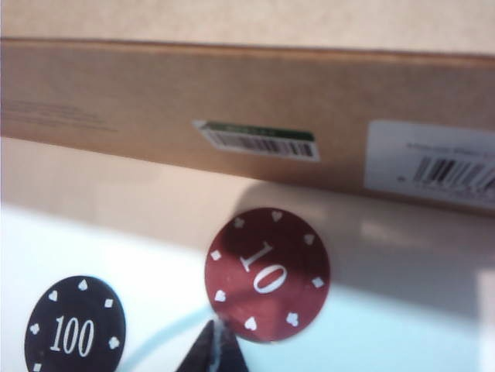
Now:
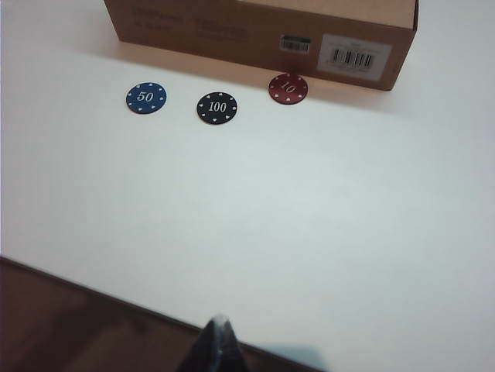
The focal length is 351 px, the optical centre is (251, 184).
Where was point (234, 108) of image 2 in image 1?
[115, 341]
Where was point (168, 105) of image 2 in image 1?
out of view
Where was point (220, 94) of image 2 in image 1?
[83, 284]
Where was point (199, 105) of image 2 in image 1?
[32, 330]
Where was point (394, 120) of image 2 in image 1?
out of view
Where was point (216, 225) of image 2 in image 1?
out of view
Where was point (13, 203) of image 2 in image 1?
out of view
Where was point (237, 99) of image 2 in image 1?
[125, 303]
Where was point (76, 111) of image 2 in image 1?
out of view
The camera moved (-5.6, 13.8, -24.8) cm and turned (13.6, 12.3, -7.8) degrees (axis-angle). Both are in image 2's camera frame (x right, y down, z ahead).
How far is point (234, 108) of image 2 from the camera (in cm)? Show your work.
Same point in image 1: (115, 341)
Lens distortion: small
Without the rotation = (115, 341) rotated by (-13.6, -12.3, 7.8) degrees = (-48, 454)
Parallax in y = 454 − 108 = 346 px
Pixels from centre = 454 − 184 = 270 px
Depth = (focal length × move down − pixels from centre × move ahead) ÷ parallax = (351 × 13.8 − 270 × (-24.8)) ÷ 346 = (4843.8 − (-6696)) ÷ 346 = 11539.8 ÷ 346 = 33.4 cm
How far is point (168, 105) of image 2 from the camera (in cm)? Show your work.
Same point in image 1: out of view, so can't triangulate
Depth by eye ≈ 33.9 cm
